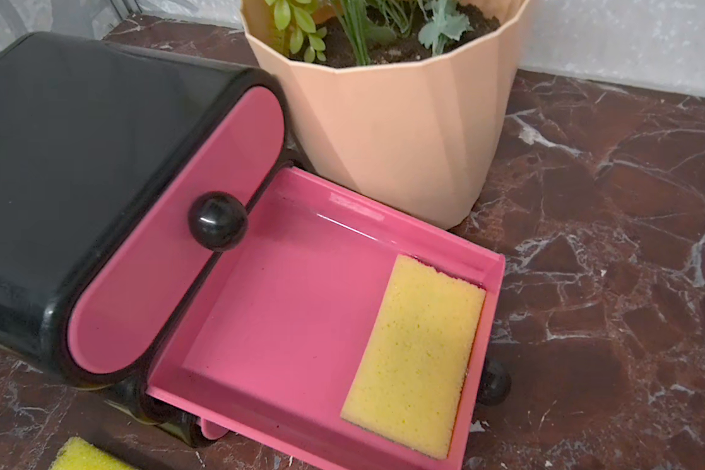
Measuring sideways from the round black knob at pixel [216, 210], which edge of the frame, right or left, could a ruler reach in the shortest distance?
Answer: Left.
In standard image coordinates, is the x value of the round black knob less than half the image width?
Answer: Yes.
